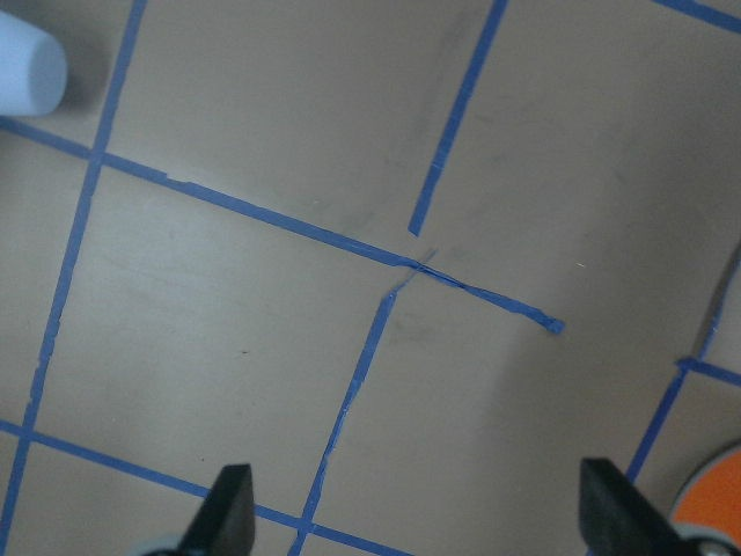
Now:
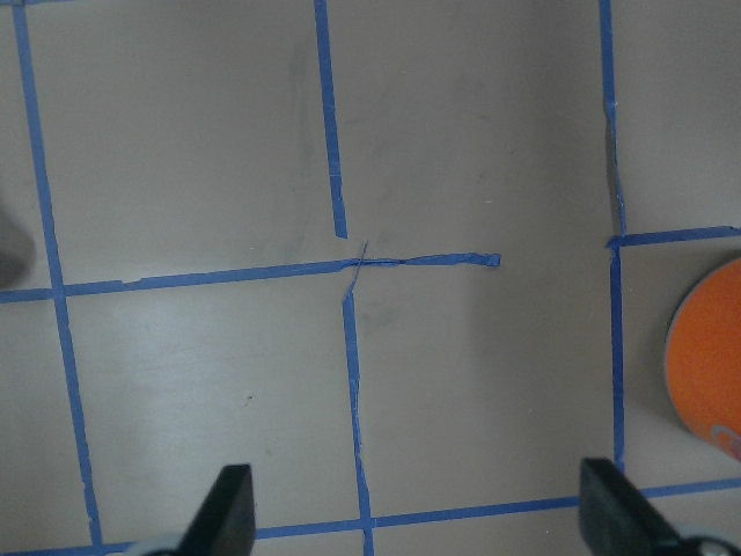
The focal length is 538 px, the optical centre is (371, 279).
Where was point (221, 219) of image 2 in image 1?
[298, 158]
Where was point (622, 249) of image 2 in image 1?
[690, 373]
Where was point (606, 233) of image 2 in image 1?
[682, 350]
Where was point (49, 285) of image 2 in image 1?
[90, 145]
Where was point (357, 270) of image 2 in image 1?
[412, 273]
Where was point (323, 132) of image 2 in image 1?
[445, 115]
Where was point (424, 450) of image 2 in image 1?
[395, 481]
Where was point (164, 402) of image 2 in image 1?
[156, 318]
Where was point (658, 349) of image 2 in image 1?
[675, 487]
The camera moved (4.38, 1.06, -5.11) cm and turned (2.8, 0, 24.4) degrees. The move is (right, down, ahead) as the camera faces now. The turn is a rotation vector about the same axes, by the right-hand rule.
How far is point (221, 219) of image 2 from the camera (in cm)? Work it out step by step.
Match in image 1: (298, 158)
Lens distortion: small
Without the rotation = (298, 158) rotated by (-2.8, 0, -24.4) degrees = (261, 225)
Shift in x = 261 - 221 = 40 px
Pixels from centre = 261 - 371 = -110 px
Depth = (focal length * move right - pixels from centre * move ahead) / shift = (538 * 4.38 - (-110) * (-5.11)) / 40 = (2356.44 - 562.1) / 40 = 1794.34 / 40 = 44.9 cm
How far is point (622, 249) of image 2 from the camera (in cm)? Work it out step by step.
Match in image 1: (690, 373)
Lens distortion: small
Without the rotation = (690, 373) rotated by (-2.8, 0, -24.4) degrees = (707, 258)
Shift in x = 707 - 622 = 85 px
Pixels from centre = 707 - 371 = 336 px
Depth = (focal length * move right - pixels from centre * move ahead) / shift = (538 * 4.38 - 336 * (-5.11)) / 85 = (2356.44 - (-1716.96)) / 85 = 4073.4 / 85 = 47.9 cm
